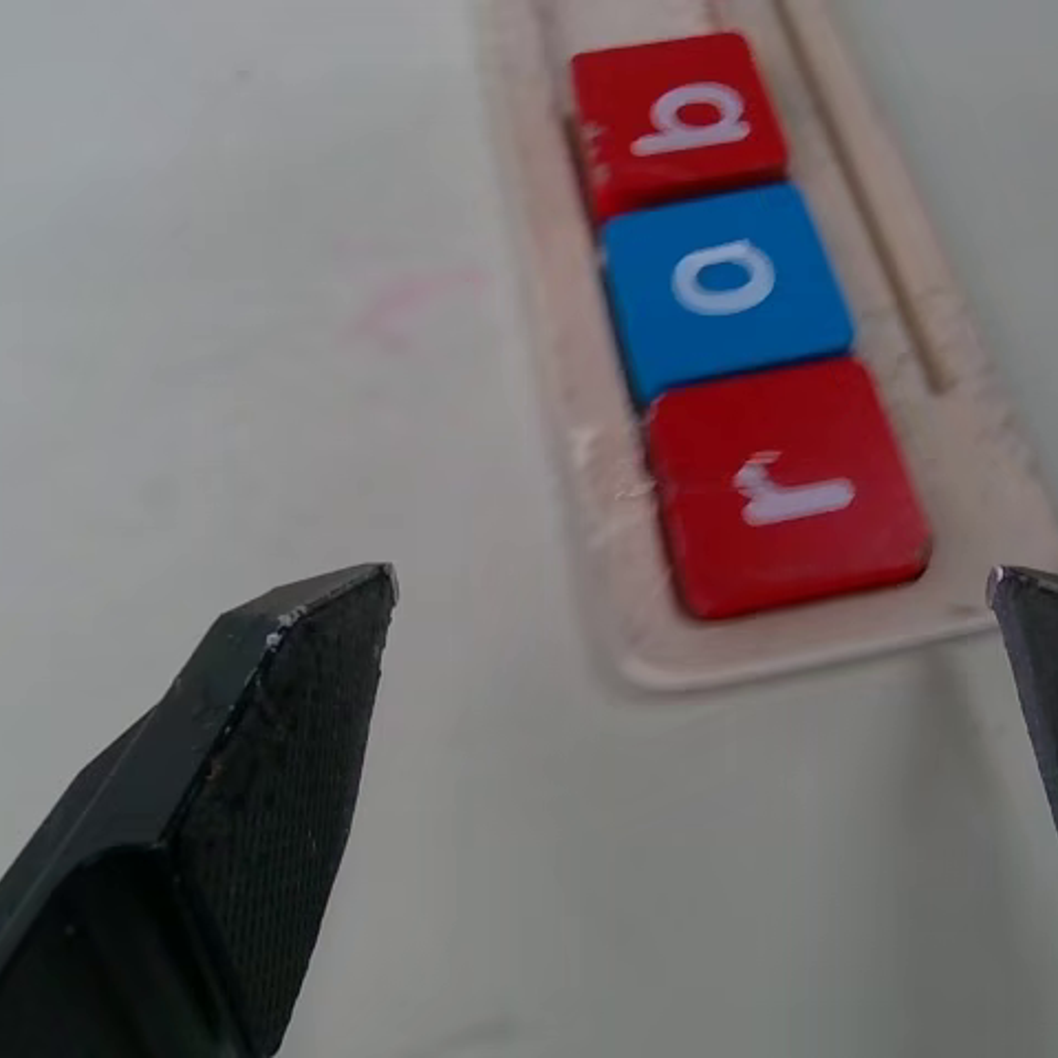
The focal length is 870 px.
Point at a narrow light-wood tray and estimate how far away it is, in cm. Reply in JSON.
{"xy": [990, 508], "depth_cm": 11.1}
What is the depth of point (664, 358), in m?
0.119
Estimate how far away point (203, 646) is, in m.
0.072
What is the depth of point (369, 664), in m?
0.091
